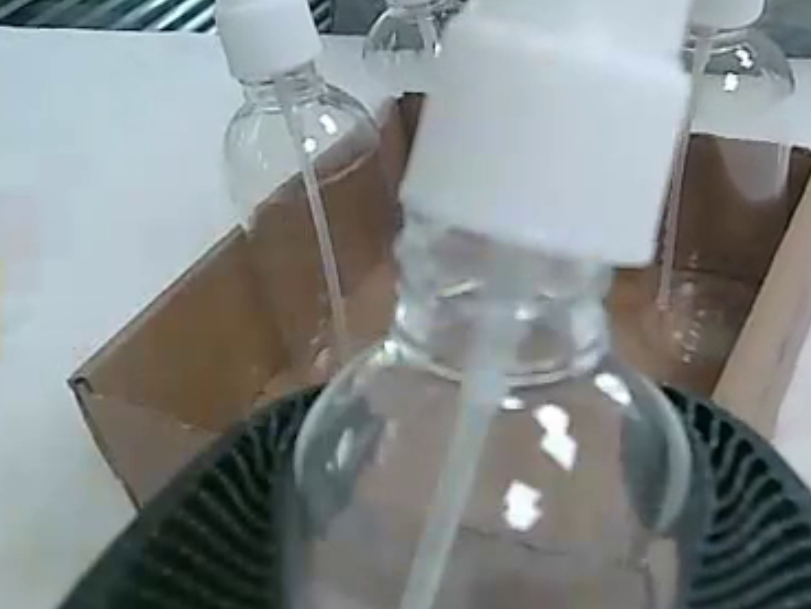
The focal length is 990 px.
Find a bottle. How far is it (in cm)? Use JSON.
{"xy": [317, 115], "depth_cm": 24.9}
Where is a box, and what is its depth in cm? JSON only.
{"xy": [196, 359], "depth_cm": 27.7}
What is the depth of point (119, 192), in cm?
42.3
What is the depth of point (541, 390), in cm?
9.8
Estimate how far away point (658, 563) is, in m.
0.099
